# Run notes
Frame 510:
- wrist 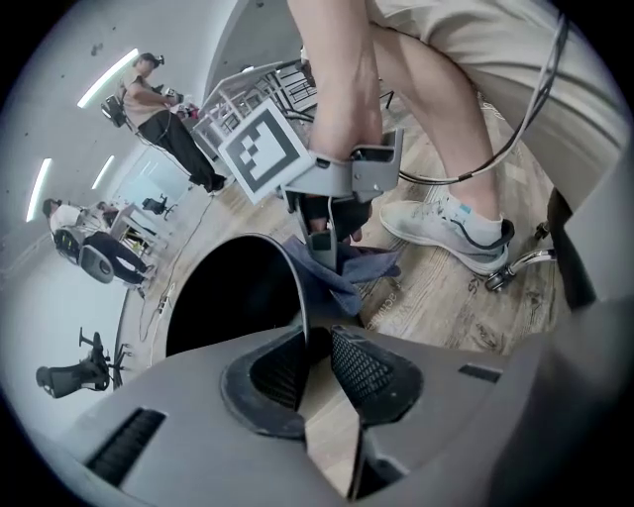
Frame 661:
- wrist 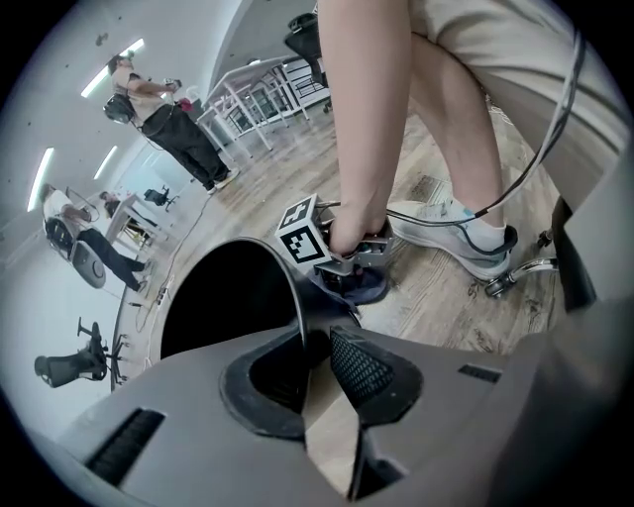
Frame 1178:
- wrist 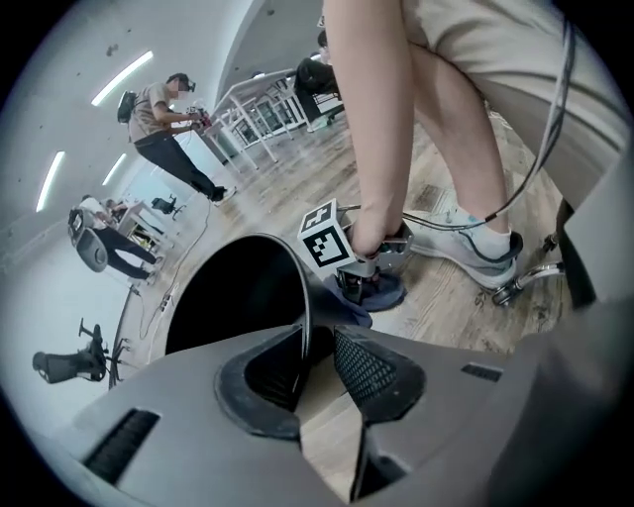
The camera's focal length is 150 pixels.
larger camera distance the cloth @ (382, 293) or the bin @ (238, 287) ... the cloth
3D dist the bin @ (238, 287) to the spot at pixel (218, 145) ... 244.4 cm
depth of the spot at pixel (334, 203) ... 21.8 cm
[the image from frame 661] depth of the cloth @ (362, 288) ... 29.9 cm
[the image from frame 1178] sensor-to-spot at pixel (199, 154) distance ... 348.6 cm
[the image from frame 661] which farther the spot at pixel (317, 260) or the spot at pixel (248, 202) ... the spot at pixel (248, 202)
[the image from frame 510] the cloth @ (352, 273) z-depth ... 18.2 cm
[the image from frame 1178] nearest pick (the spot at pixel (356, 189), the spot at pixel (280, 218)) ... the spot at pixel (356, 189)
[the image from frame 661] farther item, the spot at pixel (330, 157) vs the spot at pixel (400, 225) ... the spot at pixel (330, 157)
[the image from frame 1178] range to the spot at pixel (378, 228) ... 19.5 cm
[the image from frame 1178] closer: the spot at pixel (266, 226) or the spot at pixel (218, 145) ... the spot at pixel (266, 226)
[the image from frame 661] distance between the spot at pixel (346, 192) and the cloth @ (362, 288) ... 20.1 cm
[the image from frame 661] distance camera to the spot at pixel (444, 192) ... 35.4 cm
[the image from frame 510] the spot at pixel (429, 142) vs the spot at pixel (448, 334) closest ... the spot at pixel (448, 334)
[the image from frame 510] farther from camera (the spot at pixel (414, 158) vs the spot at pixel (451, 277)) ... the spot at pixel (414, 158)
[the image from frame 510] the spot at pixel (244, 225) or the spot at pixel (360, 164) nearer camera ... the spot at pixel (360, 164)
